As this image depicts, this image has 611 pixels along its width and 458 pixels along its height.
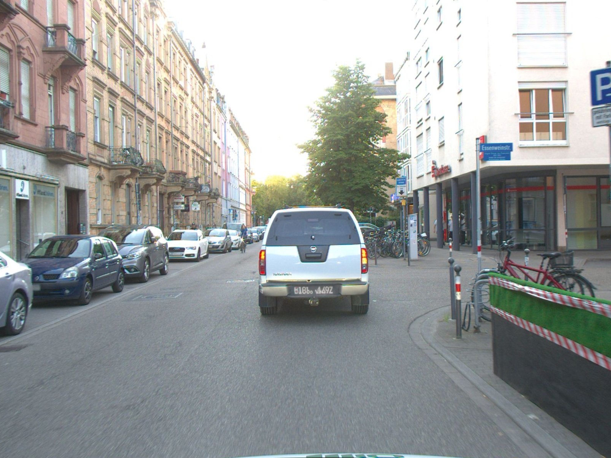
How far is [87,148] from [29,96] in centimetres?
551

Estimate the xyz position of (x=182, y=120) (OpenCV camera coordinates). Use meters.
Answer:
(-10.18, -8.60, 51.26)

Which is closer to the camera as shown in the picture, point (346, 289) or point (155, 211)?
point (346, 289)

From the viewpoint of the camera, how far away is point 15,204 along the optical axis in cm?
2018

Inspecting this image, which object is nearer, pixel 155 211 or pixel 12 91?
pixel 12 91

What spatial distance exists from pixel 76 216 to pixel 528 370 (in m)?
24.7

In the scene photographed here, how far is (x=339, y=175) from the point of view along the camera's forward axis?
142 feet

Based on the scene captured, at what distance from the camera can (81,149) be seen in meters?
24.7

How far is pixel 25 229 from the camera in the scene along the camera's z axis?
21.4m

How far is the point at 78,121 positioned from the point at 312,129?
22662mm

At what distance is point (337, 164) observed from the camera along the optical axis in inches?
1740

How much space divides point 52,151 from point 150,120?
55.3 ft

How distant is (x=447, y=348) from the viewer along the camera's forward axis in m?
7.60

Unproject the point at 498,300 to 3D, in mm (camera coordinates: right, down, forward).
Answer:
(1979, 694, 6271)

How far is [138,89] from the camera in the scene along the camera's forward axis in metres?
36.5

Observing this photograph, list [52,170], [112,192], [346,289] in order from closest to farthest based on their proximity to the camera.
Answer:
[346,289], [52,170], [112,192]

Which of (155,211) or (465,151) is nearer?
(465,151)

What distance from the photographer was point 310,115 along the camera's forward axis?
149ft

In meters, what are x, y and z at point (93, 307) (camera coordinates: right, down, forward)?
(-4.39, 1.56, 12.94)

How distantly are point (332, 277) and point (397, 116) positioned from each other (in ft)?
170

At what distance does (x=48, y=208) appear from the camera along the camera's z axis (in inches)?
935

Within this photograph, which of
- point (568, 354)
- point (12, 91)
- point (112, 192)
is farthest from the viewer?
point (112, 192)

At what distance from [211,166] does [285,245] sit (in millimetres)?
59542
